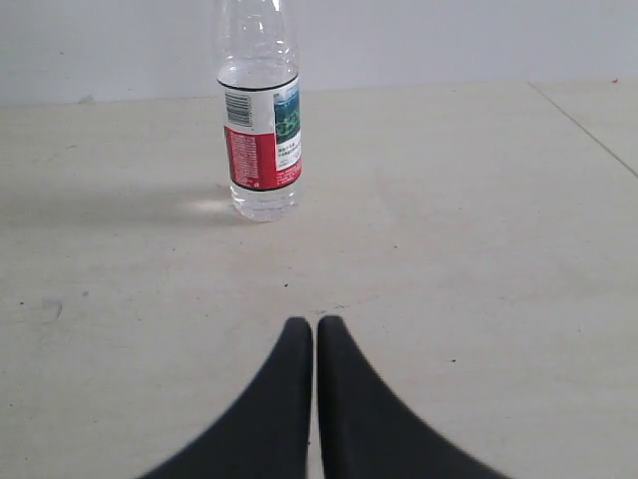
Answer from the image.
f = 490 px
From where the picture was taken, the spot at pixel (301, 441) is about 7.1 centimetres away.
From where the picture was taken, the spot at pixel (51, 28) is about 58.8 centimetres away.
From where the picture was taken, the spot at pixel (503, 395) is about 29.7 centimetres away.
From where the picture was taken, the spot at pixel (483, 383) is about 30.4 centimetres away.
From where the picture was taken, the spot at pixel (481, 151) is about 53.8 centimetres away.
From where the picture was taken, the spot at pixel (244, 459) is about 6.4 centimetres away.
